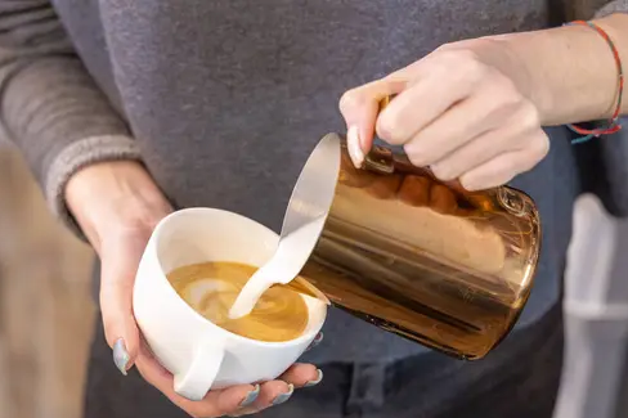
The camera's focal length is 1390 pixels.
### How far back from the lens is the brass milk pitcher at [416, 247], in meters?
about 0.609 meters

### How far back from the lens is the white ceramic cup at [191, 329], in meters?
about 0.626 meters

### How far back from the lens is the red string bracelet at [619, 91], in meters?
about 0.642 meters

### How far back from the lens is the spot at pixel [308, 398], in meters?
about 0.788 meters

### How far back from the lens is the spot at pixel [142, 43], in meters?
about 0.707 meters

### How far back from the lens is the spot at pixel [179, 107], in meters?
about 0.724 meters

